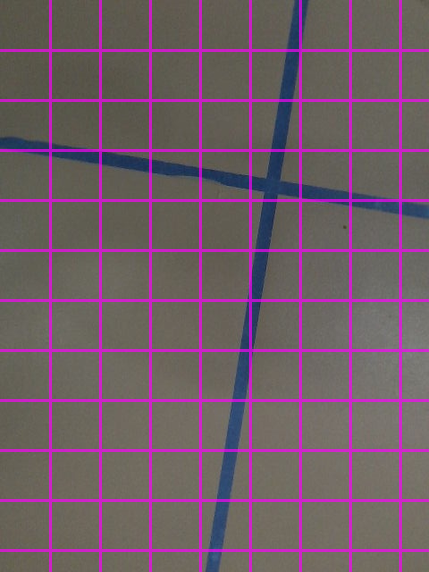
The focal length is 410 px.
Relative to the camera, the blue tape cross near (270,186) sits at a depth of 30 centimetres.
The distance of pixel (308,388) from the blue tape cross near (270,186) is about 15 centimetres.
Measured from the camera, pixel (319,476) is 31 centimetres away.
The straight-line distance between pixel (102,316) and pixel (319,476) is 20 centimetres.
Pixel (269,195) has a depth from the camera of 30 centimetres.
